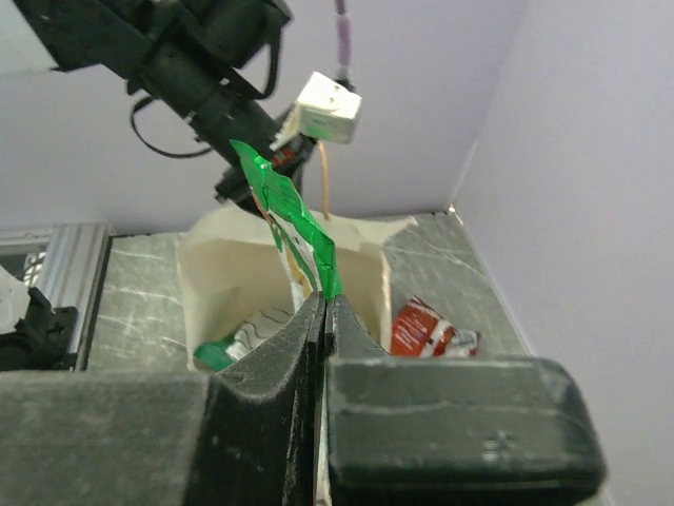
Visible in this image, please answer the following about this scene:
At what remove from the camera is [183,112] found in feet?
1.086

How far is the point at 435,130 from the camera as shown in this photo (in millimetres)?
795

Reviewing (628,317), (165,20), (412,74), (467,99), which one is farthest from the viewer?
(467,99)

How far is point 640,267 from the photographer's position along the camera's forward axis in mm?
496

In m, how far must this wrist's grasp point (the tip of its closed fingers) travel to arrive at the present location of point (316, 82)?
0.224

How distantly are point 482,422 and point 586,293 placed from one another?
0.649 meters

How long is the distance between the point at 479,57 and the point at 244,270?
1.762ft

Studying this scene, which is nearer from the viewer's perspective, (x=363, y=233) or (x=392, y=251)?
(x=363, y=233)

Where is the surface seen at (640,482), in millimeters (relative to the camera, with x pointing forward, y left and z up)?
(523, -377, -296)

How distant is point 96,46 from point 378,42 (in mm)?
473

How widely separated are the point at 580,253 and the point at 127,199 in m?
0.776

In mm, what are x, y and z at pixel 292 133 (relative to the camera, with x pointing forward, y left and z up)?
(334, 43, 94)

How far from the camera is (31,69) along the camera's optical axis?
282 millimetres

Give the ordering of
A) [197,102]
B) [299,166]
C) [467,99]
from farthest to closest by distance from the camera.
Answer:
1. [467,99]
2. [299,166]
3. [197,102]

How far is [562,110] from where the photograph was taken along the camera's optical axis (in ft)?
1.963

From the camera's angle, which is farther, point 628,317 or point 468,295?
point 468,295

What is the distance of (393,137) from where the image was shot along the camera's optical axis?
788 mm

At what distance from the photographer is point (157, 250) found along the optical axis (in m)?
0.776

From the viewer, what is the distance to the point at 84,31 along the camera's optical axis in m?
0.268

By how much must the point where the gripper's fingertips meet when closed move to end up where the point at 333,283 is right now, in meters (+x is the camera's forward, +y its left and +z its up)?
(-0.003, 0.001, 0.005)

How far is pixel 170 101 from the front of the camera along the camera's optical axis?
0.326 metres

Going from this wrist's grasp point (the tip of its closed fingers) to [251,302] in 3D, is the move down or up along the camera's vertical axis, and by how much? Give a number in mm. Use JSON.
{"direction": "down", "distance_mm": 49}

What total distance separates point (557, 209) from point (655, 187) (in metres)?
0.163

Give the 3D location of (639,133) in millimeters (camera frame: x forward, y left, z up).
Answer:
(483, -348, 138)

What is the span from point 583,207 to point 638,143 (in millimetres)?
113

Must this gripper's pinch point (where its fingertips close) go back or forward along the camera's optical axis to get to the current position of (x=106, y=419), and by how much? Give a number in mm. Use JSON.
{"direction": "back", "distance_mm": 118}
